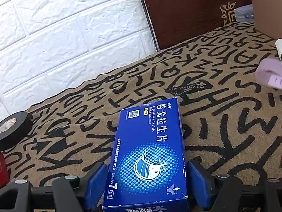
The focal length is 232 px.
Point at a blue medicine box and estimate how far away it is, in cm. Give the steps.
Position in the image: (150, 147)
Edge pixels: (109, 163), (185, 155)
Span in the image = √((185 - 109)² + (163 - 155)²) = 76 px
Real span ≈ 5.0 cm
Depth = focal length · real span / span in the image = 232 · 5.0 / 76 = 15.3 cm
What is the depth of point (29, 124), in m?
0.270
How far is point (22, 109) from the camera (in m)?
0.374
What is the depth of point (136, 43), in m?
0.404
